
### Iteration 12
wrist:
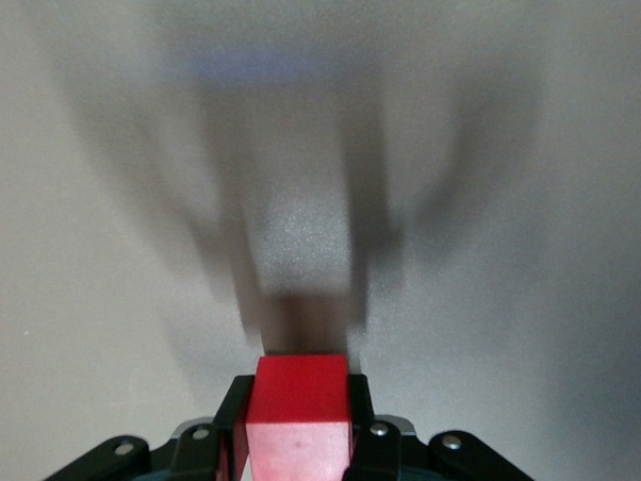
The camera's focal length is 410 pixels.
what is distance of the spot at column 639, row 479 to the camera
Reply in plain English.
Its depth is about 22.4 centimetres.
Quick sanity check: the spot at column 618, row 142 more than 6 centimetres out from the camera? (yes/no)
yes
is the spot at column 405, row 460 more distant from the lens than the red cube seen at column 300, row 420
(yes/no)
no
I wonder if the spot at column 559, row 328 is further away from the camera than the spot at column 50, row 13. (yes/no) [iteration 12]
yes

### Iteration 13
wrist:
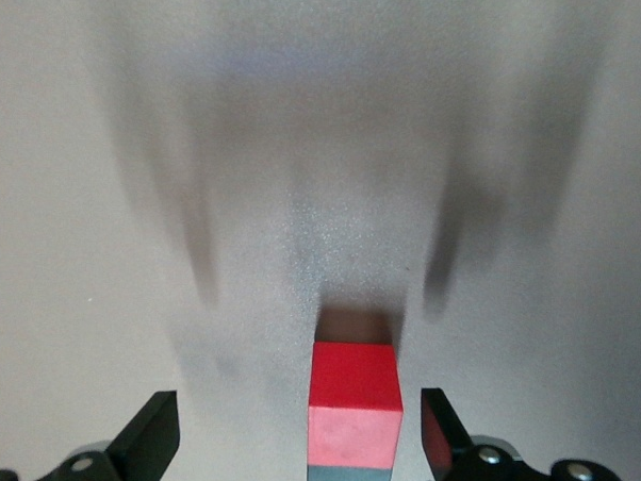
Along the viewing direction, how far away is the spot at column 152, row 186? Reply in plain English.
It's 15.4 centimetres away.
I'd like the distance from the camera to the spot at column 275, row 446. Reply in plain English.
Looks like 21.7 centimetres.
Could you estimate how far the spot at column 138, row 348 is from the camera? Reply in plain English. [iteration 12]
Looks like 17.4 centimetres.

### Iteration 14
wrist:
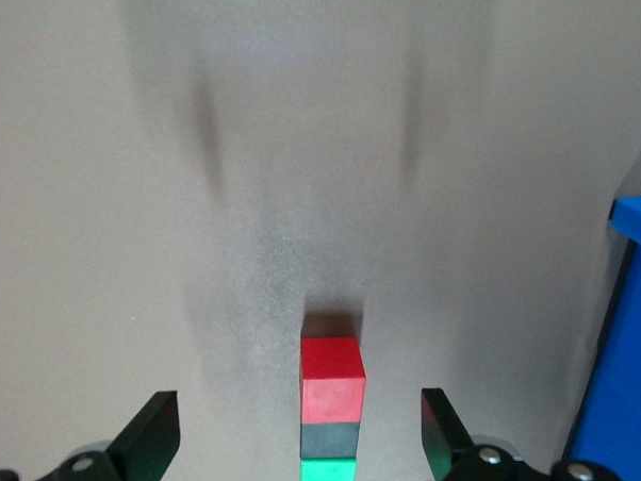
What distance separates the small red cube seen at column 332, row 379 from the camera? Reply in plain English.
Its depth is about 22.1 centimetres.
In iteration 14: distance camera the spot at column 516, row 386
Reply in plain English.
28.1 centimetres, roughly.
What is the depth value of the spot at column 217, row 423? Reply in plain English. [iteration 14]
Looks like 28.3 centimetres.
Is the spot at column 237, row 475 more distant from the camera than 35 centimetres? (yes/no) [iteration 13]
no
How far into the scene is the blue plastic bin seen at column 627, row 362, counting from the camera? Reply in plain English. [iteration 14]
Depth: 24.0 centimetres.
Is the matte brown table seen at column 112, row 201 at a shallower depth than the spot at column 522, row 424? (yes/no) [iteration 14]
yes
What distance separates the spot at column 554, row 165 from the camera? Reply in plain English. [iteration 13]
13.6 centimetres or so.
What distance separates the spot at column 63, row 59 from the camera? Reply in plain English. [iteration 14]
About 18.2 centimetres.
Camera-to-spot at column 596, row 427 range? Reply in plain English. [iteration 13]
19.1 centimetres or so.
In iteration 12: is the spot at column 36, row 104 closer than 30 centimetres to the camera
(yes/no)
yes
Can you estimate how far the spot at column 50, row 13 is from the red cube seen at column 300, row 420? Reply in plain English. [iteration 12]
Around 13.9 centimetres, point to point.
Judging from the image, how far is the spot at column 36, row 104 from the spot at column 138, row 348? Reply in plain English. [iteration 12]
Just about 10.0 centimetres.
